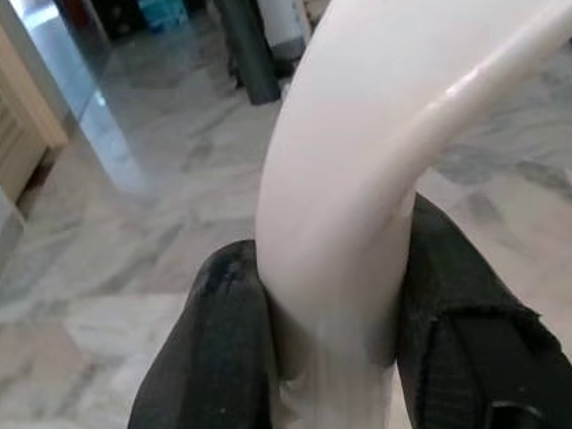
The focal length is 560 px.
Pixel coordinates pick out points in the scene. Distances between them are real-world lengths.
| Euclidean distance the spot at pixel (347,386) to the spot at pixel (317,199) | 3.3 cm |
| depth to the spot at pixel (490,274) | 7.3 cm |
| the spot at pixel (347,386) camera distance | 8.2 cm |
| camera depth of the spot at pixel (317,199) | 6.3 cm |
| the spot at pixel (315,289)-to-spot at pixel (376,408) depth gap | 2.2 cm |
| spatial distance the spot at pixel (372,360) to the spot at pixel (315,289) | 1.9 cm |
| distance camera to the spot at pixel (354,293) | 6.9 cm |
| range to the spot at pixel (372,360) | 8.0 cm |
